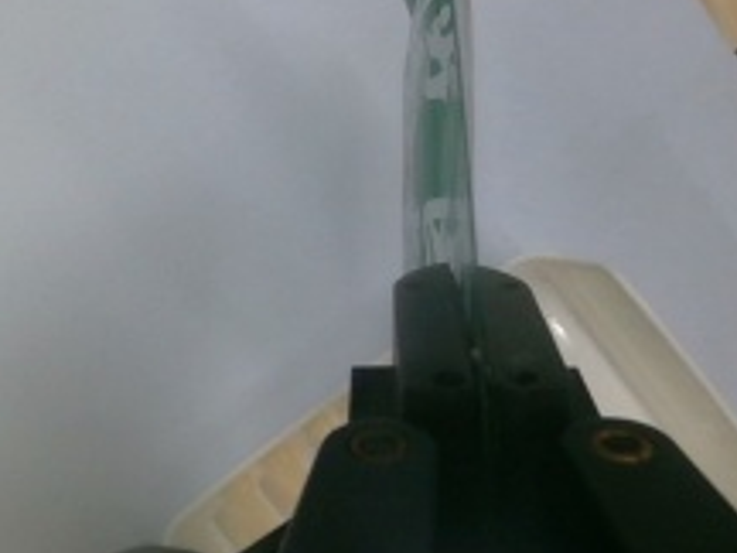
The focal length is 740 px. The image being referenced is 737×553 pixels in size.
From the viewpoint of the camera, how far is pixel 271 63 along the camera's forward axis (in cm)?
36.4

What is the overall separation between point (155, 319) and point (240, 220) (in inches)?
2.59

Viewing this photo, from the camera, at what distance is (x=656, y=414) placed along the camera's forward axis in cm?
35.1

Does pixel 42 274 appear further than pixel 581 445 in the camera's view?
Yes

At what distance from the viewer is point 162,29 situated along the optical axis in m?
0.37

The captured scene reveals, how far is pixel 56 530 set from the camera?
38.4cm

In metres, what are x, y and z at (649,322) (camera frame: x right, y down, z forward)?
(0.107, 0.017, 0.278)

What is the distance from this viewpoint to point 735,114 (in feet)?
1.15

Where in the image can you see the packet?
(438, 80)

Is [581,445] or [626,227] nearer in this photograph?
[581,445]

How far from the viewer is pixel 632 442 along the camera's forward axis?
0.240ft

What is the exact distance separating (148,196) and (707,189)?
0.27 metres

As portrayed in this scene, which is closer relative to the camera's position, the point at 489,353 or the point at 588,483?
the point at 588,483

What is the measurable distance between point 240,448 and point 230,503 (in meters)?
0.05

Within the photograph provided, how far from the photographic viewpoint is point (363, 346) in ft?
1.21

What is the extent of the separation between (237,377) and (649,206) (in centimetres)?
22.0

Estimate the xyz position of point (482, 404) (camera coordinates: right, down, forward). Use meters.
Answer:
(0.013, 0.015, 0.084)

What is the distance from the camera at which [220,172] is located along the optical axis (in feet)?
1.21

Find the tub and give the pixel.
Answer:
[711,438]
